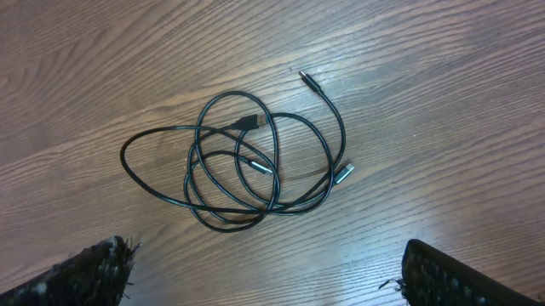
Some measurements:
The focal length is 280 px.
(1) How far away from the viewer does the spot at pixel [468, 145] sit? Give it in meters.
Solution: around 0.307 m
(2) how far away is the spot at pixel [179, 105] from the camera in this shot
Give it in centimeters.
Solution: around 36.5 cm
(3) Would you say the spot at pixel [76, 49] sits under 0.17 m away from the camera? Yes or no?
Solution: no
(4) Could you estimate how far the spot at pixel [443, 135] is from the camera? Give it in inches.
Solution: around 12.2 in
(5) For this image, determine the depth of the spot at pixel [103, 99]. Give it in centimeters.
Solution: around 38.5 cm
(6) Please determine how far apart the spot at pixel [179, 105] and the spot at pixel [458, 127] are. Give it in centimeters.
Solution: around 33.8 cm
